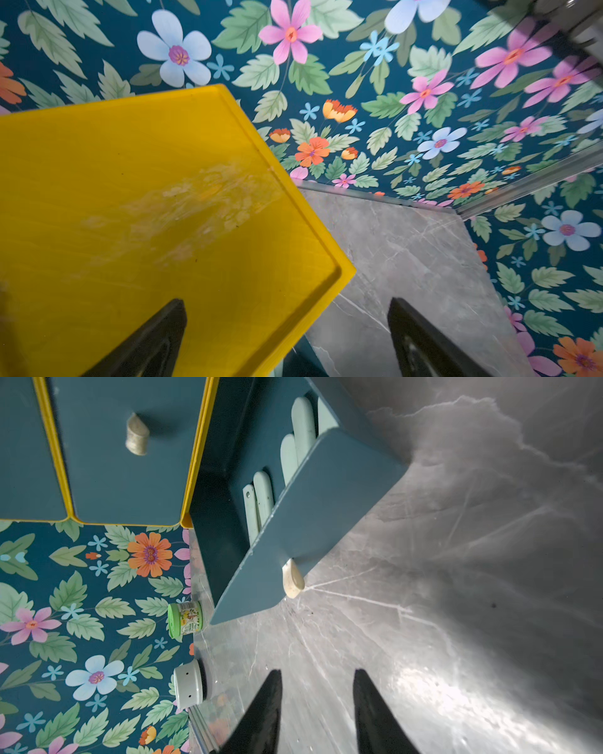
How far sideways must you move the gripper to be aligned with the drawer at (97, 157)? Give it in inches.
left: 5.1
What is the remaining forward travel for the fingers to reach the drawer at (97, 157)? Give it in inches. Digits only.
2.9
